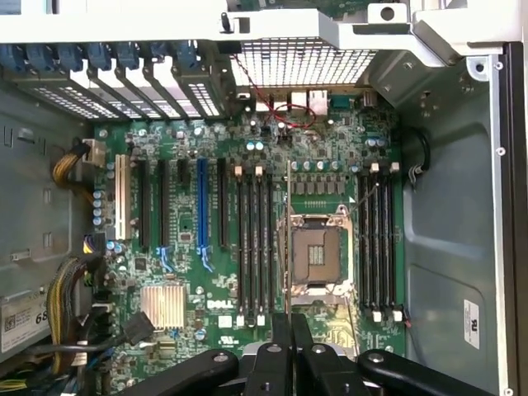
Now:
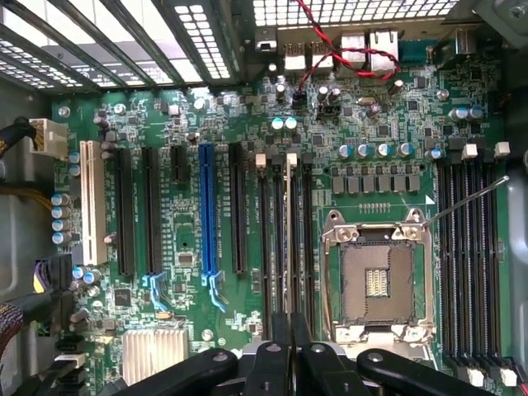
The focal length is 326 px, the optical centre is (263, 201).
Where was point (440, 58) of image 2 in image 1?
[359, 106]
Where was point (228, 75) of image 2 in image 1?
[217, 113]
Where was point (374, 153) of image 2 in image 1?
[315, 167]
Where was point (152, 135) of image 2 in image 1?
[164, 151]
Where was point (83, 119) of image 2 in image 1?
[116, 139]
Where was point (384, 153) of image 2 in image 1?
[321, 167]
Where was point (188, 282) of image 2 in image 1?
[187, 253]
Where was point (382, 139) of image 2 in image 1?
[321, 158]
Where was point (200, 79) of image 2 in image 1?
[199, 114]
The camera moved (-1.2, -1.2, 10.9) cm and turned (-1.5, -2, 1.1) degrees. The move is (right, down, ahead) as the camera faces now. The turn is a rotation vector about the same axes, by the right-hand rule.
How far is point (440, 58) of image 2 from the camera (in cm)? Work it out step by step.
In image 1: (359, 106)
Lens distortion: small
Corrected for the turn = (359, 106) rotated by (1.5, 2, -1.1) degrees = (370, 94)
Shift in x = 370 - 440 = -70 px
Pixels from centre = 370 - 263 = 107 px
Depth = (focal length * move right - pixels from centre * move ahead) / shift = (326 * (-1.2) - 107 * 10.9) / (-70) = (-391.2 - 1166.3) / (-70) = -1557.5 / (-70) = 22.2 cm
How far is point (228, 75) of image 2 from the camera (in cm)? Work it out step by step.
In image 1: (217, 113)
Lens distortion: small
Corrected for the turn = (217, 113) rotated by (1.5, 2, -1.1) degrees = (226, 105)
Shift in y = 105 - 75 = 30 px
Pixels from centre = 105 - 201 = -96 px
Depth = (focal length * move down - pixels from centre * move ahead) / shift = (326 * (-1.2) - (-96) * 10.9) / 30 = (-391.2 - (-1046.4)) / 30 = 655.2 / 30 = 21.8 cm
